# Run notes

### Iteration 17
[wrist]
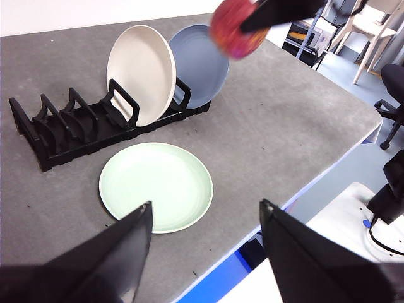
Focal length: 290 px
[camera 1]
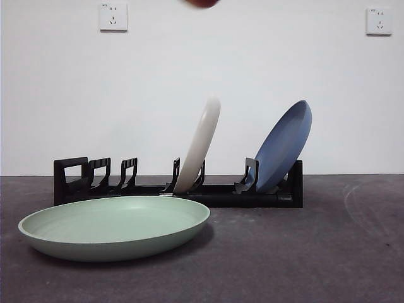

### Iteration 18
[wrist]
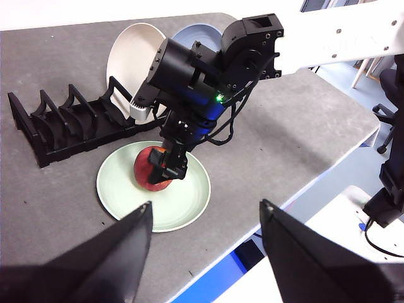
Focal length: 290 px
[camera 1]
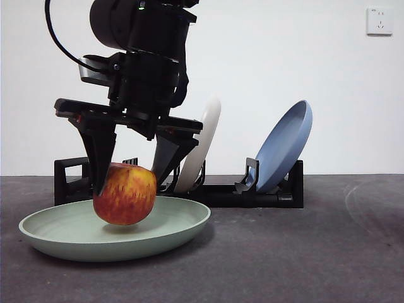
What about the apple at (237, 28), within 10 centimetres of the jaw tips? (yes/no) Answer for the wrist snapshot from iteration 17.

no

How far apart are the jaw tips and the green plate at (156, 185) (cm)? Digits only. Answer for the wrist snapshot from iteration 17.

40.9

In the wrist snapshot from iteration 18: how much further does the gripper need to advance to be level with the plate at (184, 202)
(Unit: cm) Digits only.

33.7

